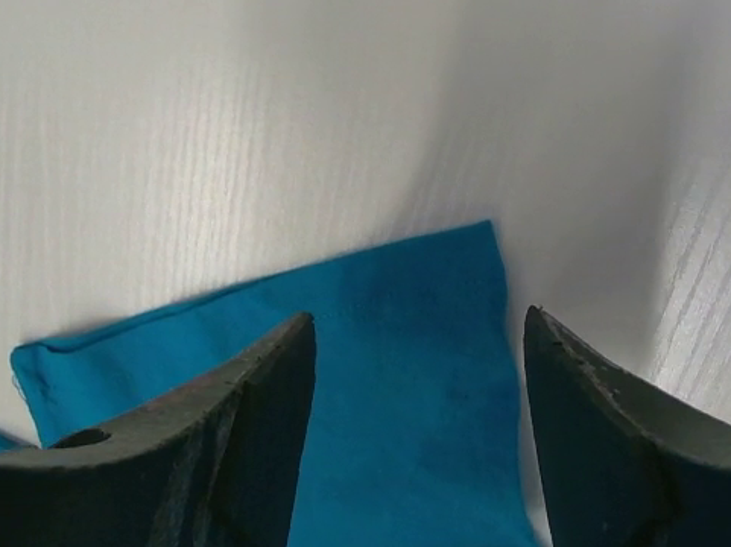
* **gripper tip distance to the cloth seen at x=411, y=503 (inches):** 3
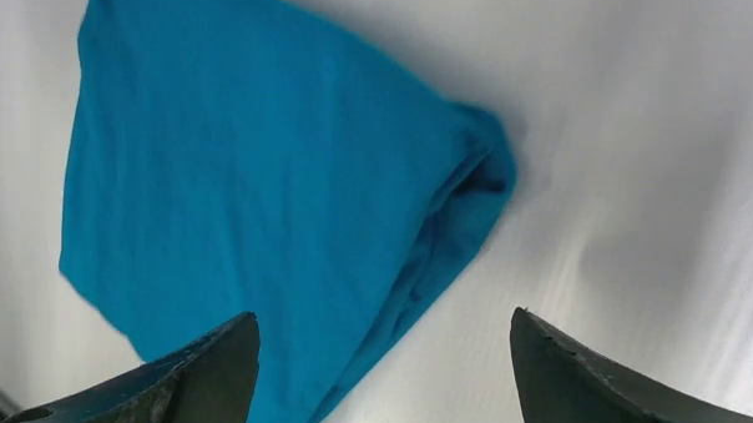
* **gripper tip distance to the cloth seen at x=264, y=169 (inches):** 4
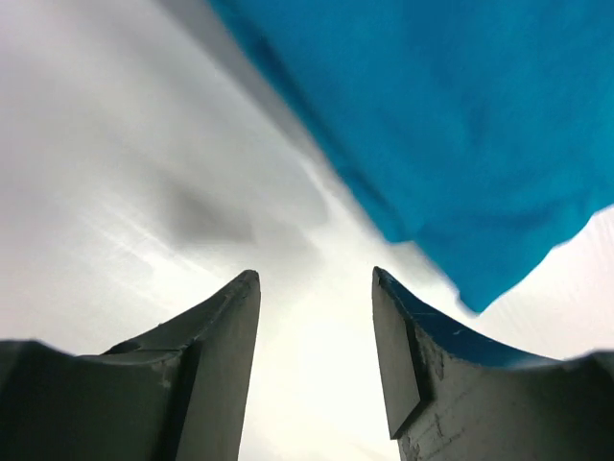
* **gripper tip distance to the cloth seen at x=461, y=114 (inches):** 4
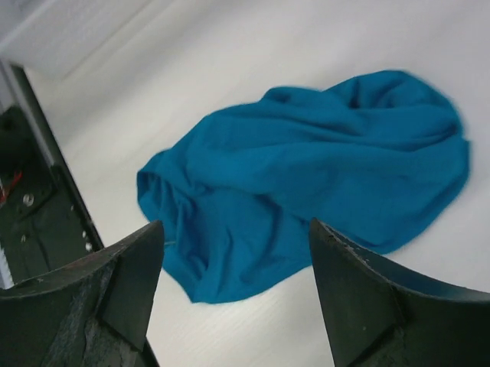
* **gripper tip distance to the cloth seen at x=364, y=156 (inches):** 6
